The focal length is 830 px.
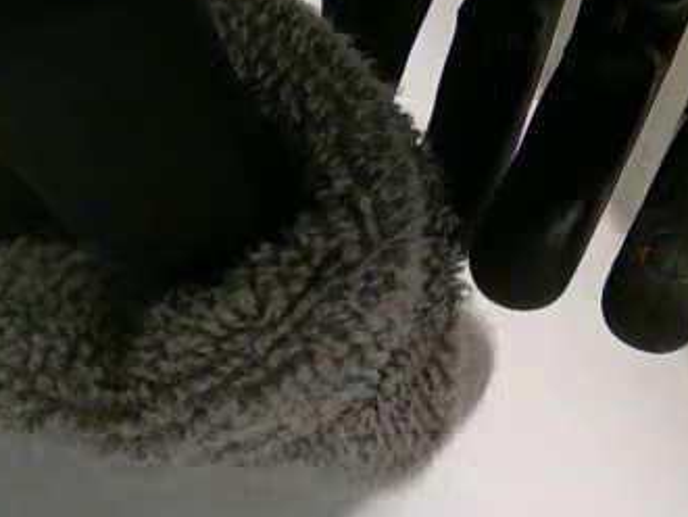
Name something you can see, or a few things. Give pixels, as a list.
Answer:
- grey towel [267, 357]

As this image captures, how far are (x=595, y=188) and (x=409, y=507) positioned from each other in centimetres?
16.0

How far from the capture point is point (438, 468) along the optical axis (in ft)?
0.925

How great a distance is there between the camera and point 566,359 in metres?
0.403

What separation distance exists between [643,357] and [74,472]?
0.381m

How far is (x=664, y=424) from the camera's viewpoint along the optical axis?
0.449 m

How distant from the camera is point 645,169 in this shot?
25.51 inches

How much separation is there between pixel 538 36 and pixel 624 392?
332 millimetres

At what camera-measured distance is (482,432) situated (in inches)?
12.38

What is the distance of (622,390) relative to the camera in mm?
431

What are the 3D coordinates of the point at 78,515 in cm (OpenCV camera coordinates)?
(-6.0, 5.8, 18.6)

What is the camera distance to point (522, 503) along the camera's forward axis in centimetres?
30.6

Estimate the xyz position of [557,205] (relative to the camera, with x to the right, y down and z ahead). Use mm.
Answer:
(34, -8, 131)

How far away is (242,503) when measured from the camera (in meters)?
0.218
